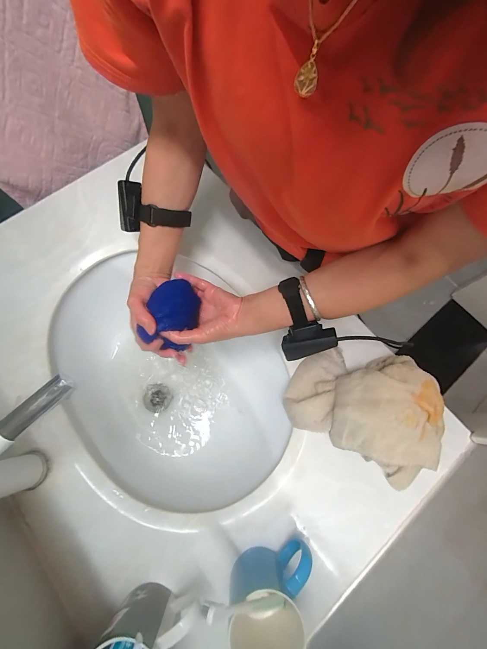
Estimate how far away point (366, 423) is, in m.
0.36
